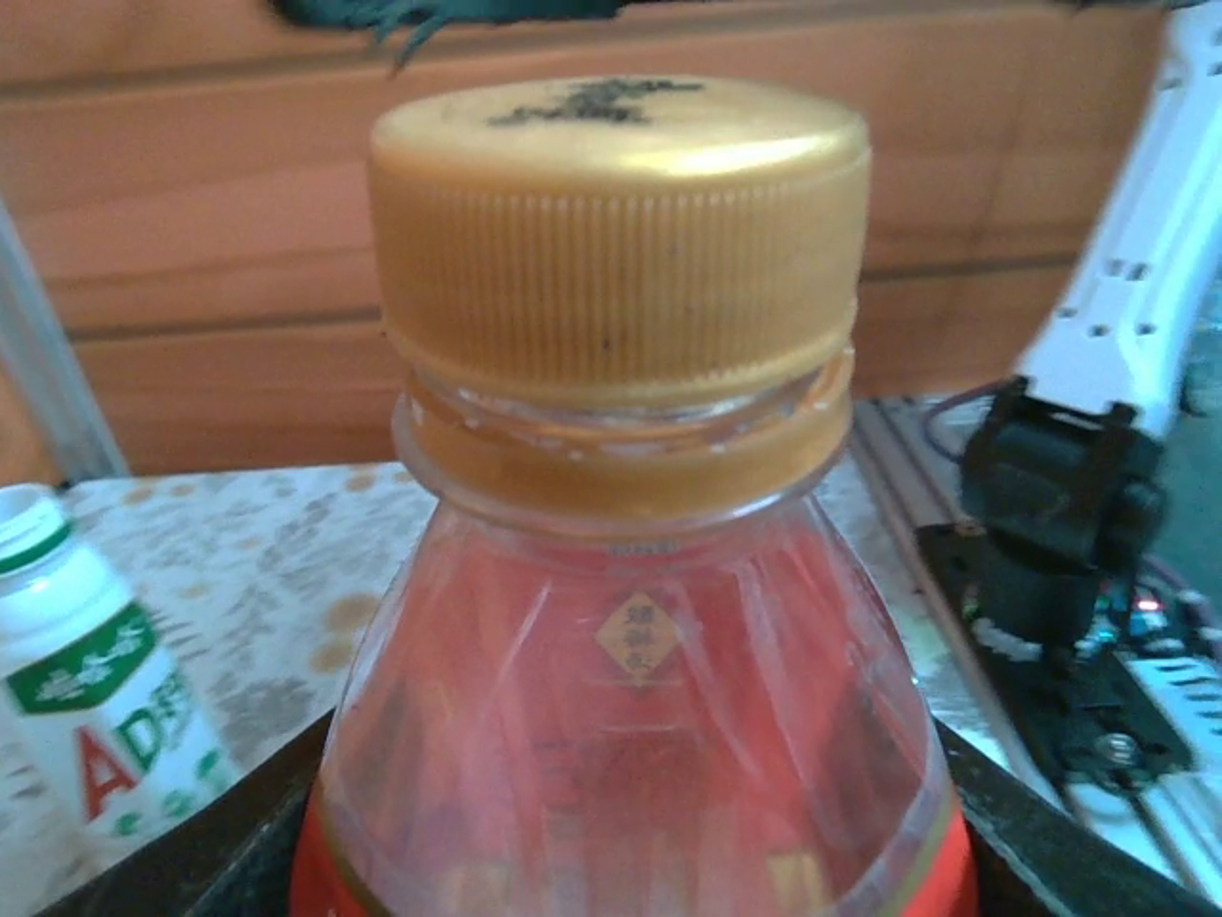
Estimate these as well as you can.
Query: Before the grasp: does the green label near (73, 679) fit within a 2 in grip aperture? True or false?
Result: true
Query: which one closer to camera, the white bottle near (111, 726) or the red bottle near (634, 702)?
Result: Closer: the red bottle
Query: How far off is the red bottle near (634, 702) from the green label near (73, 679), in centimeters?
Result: Close to 30.0 cm.
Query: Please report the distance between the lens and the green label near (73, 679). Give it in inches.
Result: Estimated at 10.8 in.
